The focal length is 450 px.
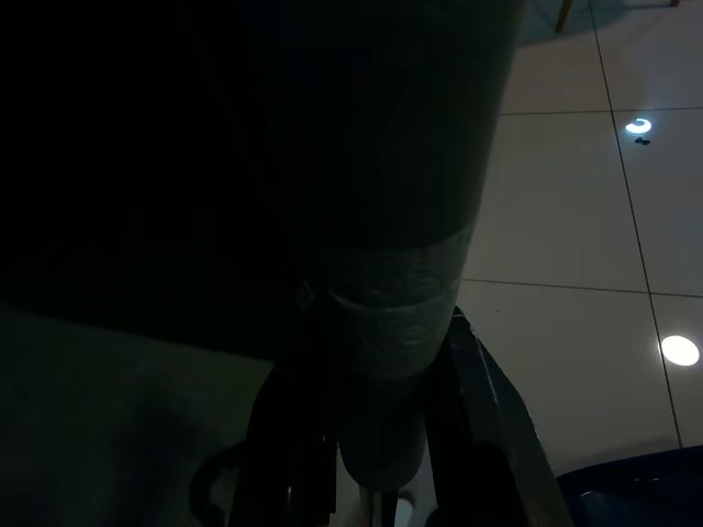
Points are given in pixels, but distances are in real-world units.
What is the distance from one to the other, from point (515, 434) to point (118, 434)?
0.923 meters

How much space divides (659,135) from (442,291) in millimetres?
1146

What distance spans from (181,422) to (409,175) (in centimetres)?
86.7

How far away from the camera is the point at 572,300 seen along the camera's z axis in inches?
31.50

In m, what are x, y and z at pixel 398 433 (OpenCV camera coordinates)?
(0.009, 0.034, 0.087)

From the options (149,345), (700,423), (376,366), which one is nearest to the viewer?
(376,366)

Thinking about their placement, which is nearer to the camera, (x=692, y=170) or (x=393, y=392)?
(x=393, y=392)

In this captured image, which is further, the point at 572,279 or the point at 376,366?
the point at 572,279

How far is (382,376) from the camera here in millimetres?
72

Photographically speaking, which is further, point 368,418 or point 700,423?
point 700,423

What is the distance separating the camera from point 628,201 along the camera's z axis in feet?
2.892

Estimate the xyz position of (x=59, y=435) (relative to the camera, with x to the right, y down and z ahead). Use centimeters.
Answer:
(-54.7, 33.0, 82.9)

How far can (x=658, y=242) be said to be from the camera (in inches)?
32.53

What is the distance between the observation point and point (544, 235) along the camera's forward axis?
2.882 feet

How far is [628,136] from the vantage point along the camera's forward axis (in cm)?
97.3

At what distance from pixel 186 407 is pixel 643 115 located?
115.2 cm

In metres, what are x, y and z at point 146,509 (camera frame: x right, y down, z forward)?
(-0.349, 0.427, 0.752)

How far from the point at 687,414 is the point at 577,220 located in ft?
1.279

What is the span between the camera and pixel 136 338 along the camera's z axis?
0.899m

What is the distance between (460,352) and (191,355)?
2.849 feet

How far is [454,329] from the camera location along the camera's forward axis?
0.260ft

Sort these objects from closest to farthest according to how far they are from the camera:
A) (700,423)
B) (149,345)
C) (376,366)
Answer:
(376,366) → (700,423) → (149,345)

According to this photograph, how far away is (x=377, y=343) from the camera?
65mm
